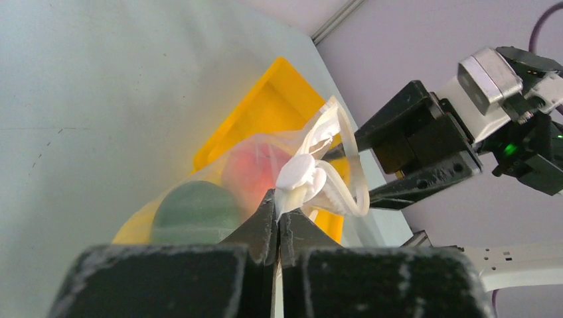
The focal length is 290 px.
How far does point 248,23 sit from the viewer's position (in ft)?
2.310

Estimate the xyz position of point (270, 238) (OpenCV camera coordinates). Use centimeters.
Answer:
(-0.4, 2.4, 8.6)

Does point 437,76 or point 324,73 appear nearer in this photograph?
point 437,76

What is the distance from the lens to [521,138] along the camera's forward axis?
286 millimetres

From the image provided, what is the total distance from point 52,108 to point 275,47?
55.1 cm

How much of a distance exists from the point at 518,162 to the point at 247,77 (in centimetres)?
46.6

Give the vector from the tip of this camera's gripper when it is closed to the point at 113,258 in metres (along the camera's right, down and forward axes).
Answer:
(-0.018, -0.007, -0.116)

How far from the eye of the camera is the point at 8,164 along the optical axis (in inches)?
10.09

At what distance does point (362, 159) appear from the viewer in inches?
30.56

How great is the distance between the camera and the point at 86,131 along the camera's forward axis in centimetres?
31.7

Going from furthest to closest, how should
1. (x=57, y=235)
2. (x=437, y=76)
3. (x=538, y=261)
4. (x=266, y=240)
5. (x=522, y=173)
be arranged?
(x=437, y=76), (x=538, y=261), (x=522, y=173), (x=57, y=235), (x=266, y=240)

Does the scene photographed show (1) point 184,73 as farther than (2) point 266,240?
Yes

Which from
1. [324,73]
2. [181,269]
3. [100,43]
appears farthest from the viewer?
[324,73]

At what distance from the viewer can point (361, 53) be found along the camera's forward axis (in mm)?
925

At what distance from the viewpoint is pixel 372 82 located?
90.8cm

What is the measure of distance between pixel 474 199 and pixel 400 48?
1.556ft

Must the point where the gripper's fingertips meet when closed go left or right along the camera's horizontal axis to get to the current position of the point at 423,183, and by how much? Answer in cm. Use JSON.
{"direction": "right", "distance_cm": 12.8}

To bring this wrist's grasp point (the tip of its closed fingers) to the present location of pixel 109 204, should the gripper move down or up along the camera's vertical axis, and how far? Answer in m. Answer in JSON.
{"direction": "down", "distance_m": 0.028}

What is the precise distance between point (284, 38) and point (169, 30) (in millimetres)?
391

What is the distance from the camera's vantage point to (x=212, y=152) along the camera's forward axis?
1.211 ft

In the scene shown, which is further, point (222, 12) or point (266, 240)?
point (222, 12)

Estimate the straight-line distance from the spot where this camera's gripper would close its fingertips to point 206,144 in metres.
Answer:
0.227

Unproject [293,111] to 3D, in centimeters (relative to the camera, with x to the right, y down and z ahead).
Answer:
(2.1, -10.7, 64.2)

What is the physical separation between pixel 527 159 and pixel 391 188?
14.8 cm

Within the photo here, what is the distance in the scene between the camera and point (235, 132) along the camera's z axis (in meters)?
0.477

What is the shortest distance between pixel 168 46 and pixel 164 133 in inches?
7.00

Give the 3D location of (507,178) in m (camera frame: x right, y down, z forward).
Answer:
(0.561, 0.048, 0.708)
